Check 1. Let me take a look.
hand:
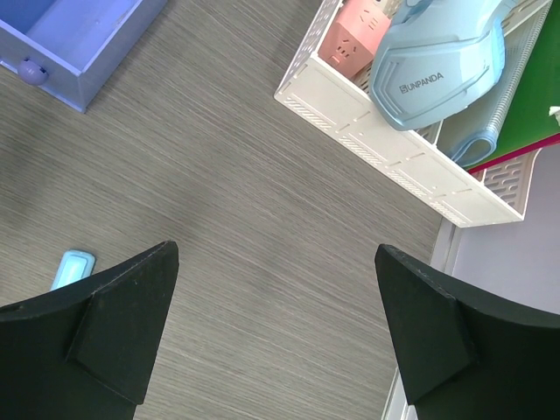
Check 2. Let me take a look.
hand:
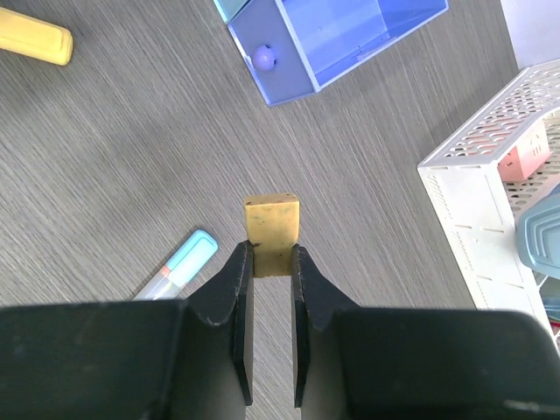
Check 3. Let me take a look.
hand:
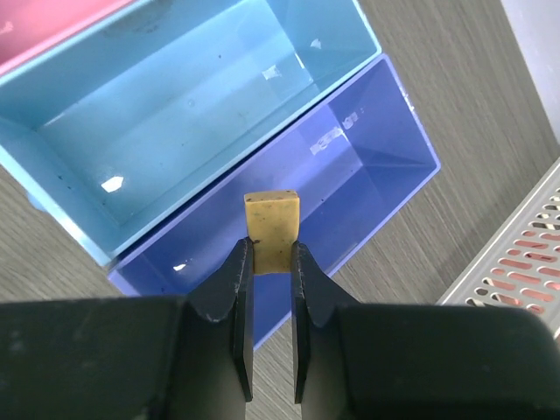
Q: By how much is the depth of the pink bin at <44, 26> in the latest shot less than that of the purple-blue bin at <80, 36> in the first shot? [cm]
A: 13.3 cm
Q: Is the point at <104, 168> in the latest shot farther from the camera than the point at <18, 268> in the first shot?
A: No
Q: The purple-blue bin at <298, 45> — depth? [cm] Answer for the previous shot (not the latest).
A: About 22.8 cm
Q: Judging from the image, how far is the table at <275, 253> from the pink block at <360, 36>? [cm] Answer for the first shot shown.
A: About 25.5 cm
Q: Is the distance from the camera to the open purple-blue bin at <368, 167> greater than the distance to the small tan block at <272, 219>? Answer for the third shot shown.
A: Yes
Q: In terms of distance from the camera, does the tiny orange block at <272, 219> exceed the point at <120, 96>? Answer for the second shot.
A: No
